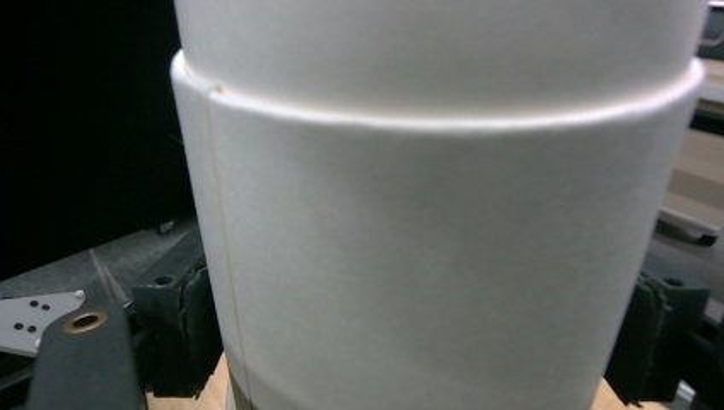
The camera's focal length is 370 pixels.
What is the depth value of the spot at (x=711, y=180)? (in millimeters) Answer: Estimated at 1118mm.
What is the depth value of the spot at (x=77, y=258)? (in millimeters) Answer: Estimated at 1355mm.
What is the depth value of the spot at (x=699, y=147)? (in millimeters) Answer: Estimated at 1108mm.
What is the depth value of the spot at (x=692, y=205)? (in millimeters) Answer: Estimated at 1173mm.
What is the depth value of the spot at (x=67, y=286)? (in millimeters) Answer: Estimated at 1250mm.
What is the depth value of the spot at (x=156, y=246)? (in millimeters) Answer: Estimated at 1437mm.
